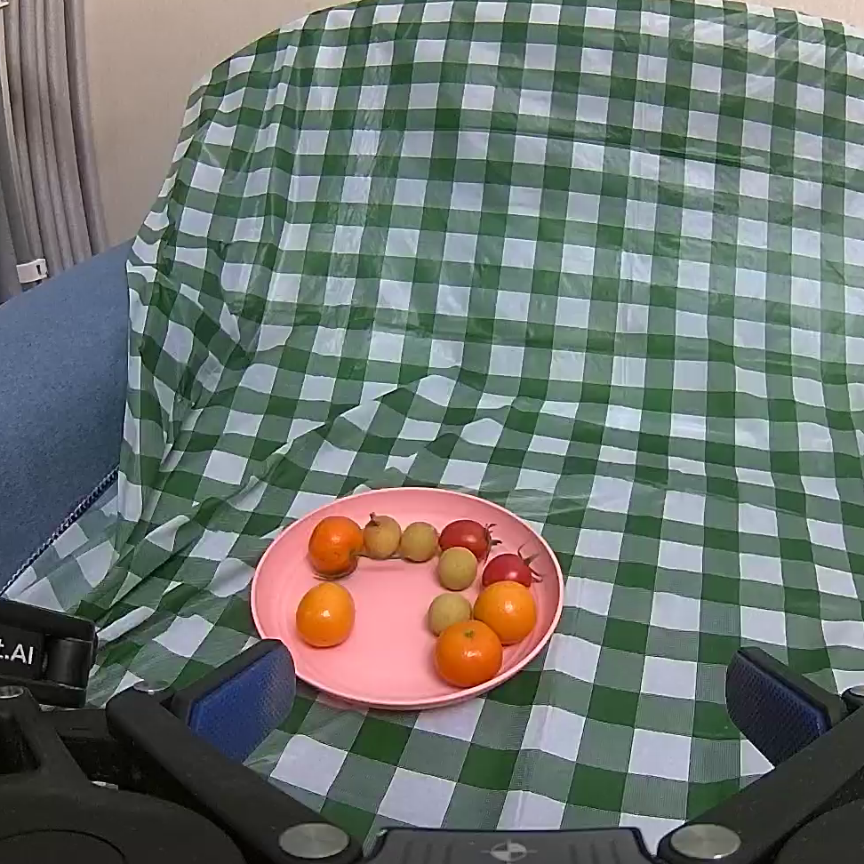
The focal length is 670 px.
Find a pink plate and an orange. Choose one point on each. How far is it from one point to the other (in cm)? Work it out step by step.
Pink plate: at (382, 665), depth: about 38.0 cm
Orange: at (506, 604), depth: about 38.7 cm
Offset across the image: about 8.2 cm
Depth offset = 38.7 - 38.0 = 0.7 cm
Straight-line distance = sqrt(offset across the image^2 + depth offset^2) = sqrt(8.2^2 + 0.7^2) = 8.2 cm
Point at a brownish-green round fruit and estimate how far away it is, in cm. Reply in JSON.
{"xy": [452, 609], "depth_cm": 39.4}
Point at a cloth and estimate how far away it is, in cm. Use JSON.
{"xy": [836, 348], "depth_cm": 61.3}
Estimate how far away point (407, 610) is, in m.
0.42
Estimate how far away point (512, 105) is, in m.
0.62
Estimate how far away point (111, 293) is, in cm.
48.5
